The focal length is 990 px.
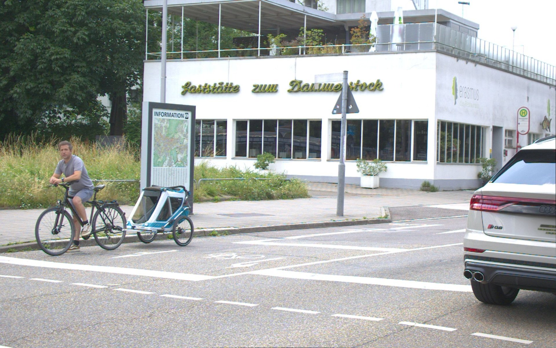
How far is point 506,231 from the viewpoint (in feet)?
27.7

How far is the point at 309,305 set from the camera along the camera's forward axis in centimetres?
980

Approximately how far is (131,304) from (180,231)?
607cm

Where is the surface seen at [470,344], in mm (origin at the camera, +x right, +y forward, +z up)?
(1563, 7977, -1384)

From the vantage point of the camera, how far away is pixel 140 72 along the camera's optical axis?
140 feet

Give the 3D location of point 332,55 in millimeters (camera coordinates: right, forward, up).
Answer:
(2123, 37389, 4300)

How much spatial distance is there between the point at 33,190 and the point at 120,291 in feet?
38.1

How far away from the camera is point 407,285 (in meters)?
11.2

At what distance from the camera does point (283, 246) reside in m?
16.3

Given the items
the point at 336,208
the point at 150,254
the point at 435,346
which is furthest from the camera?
the point at 336,208

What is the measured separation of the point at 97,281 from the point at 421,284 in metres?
3.74

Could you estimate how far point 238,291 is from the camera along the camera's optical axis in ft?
35.3

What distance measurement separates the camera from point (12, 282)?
11.4 meters

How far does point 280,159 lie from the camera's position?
38.1m

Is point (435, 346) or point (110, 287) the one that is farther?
point (110, 287)

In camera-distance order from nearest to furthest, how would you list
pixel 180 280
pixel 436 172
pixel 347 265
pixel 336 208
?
pixel 180 280
pixel 347 265
pixel 336 208
pixel 436 172

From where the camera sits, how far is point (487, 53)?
1540 inches

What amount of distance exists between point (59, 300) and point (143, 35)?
34602 millimetres

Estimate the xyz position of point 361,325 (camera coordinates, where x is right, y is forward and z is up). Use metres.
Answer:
(0.74, 8.61, -1.33)

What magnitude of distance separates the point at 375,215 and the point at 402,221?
0.73m

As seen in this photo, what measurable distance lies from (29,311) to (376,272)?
478cm

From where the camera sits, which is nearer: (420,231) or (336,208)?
(420,231)

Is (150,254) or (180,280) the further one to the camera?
(150,254)
